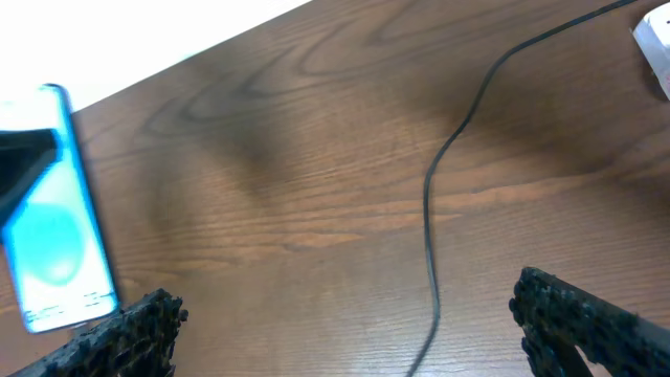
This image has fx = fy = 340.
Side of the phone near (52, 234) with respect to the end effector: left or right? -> Left, judging by the image.
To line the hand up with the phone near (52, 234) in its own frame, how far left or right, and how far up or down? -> Move the gripper 18.0 cm left and 4.6 cm down.
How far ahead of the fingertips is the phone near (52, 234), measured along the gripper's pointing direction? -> 11.1 cm in the pointing direction.
